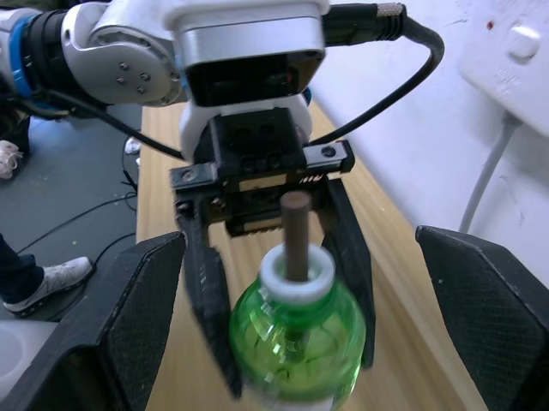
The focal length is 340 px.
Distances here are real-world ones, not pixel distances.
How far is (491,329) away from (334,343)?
41mm

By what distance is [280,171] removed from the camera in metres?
0.14

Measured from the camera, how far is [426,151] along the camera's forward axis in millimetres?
310

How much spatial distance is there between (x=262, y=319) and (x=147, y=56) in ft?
0.52

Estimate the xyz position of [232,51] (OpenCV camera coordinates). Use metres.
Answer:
(-0.012, -0.041, 0.090)

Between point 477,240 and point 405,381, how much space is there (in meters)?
0.21

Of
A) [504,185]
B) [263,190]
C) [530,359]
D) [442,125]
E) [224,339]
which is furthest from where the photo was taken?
[442,125]

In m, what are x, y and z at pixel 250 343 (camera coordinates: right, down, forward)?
(-0.007, 0.042, 0.100)

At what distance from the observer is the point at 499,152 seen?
0.727 feet

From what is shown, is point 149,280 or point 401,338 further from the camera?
point 401,338

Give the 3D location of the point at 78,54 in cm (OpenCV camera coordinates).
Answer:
(-11.1, -8.5, 18.7)

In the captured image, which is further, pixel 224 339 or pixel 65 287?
pixel 65 287

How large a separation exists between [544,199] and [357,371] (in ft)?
0.59

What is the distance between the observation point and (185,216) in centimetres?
13.6

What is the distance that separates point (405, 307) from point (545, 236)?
11.7cm

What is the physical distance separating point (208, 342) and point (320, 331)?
0.133 ft

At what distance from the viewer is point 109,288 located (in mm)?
68

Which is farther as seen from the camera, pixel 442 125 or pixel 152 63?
pixel 442 125

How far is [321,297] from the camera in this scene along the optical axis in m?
0.09

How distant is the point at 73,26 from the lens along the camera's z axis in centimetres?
18.4

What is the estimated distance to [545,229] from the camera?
0.681 ft

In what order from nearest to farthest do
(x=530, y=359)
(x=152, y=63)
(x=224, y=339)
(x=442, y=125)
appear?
(x=530, y=359), (x=224, y=339), (x=152, y=63), (x=442, y=125)

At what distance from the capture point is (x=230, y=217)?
5.94 inches
